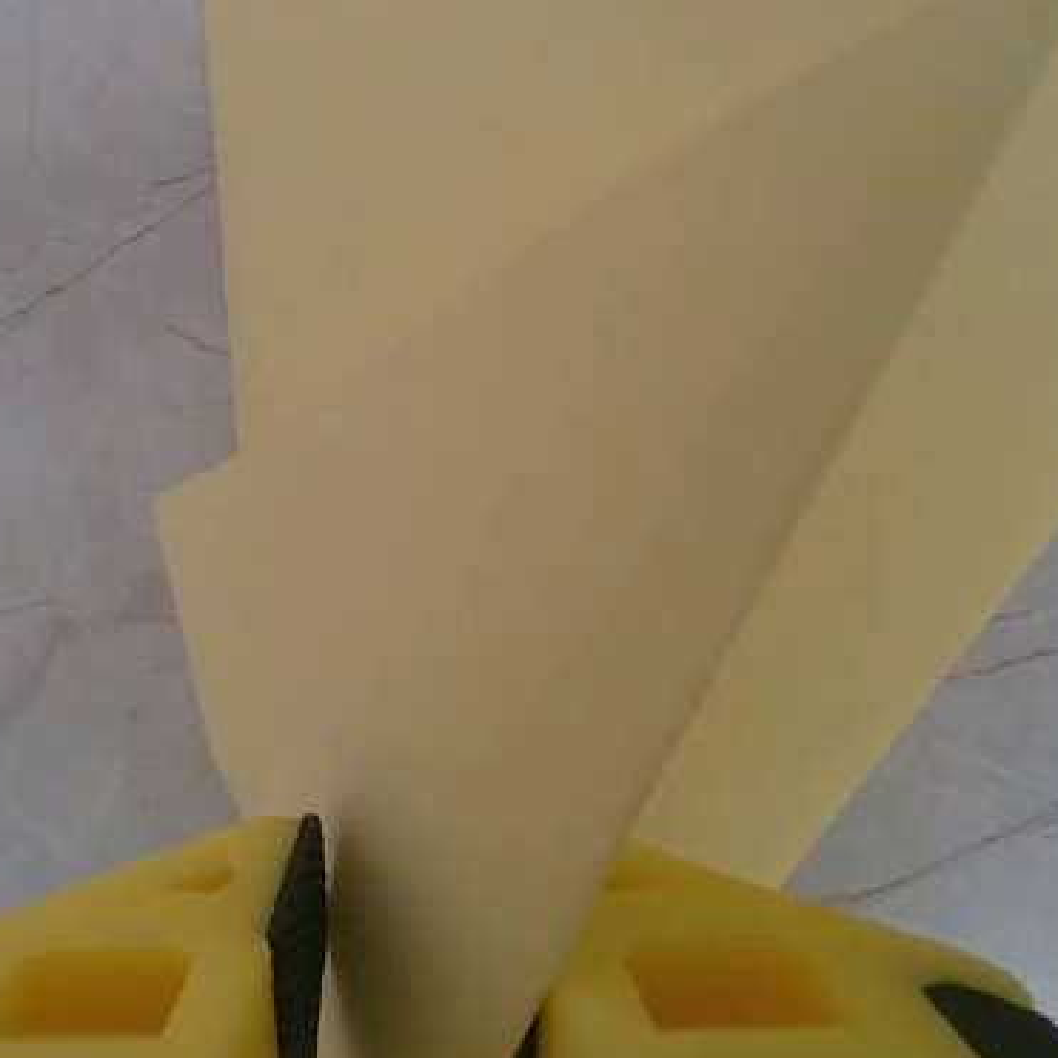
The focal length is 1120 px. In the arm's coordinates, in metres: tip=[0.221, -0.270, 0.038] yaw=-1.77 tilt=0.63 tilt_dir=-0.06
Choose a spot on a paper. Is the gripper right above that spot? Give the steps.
Paper: pixel (648, 135)
Where the gripper would land: (404, 877)
Offset right in the picture ~ 0.025 m
Offset up in the picture ~ 0.071 m
Picture right, in the arm's axes = (cos(yaw), sin(yaw)) = (cos(-1.77), sin(-1.77)) = (-0.198, -0.980)
Picture up, in the arm's axes = (-sin(yaw), cos(yaw)) = (0.980, -0.198)
Move = offset right * picture right + offset up * picture up = 0.025 * (-0.198, -0.980) + 0.071 * (0.980, -0.198) = (0.065, -0.039) m
Goal = tip + move = (0.221, -0.270) + (0.065, -0.039) = (0.286, -0.309) m
Distance to move = sqrt(0.065**2 + (-0.039)**2) = 0.076 m
Lined up (within 0.02 m)? 0.076 >= 0.02, so no
